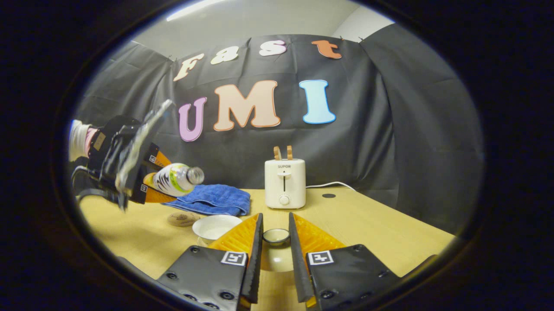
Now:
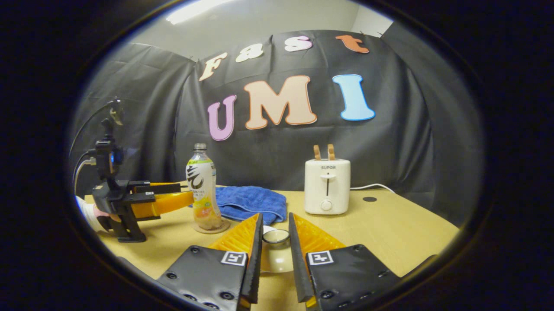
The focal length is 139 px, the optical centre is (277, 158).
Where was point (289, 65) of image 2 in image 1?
[260, 70]
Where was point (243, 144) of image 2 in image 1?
[211, 144]
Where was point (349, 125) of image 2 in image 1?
[310, 128]
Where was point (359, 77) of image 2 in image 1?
[325, 83]
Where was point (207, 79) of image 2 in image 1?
[181, 80]
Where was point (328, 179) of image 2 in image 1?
[284, 177]
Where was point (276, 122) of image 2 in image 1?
[242, 124]
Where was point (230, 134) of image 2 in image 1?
[198, 135]
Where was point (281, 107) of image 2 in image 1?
[248, 110]
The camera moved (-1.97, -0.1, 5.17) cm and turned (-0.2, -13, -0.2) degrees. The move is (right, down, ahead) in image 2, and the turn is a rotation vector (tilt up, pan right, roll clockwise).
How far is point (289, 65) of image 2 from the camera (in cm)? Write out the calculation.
Same point in image 1: (260, 70)
Lens distortion: too large to triangulate
Depth by eye ≈ 65.5 cm
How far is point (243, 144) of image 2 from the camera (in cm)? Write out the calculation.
Same point in image 1: (211, 144)
Lens distortion: too large to triangulate
Depth by eye ≈ 75.8 cm
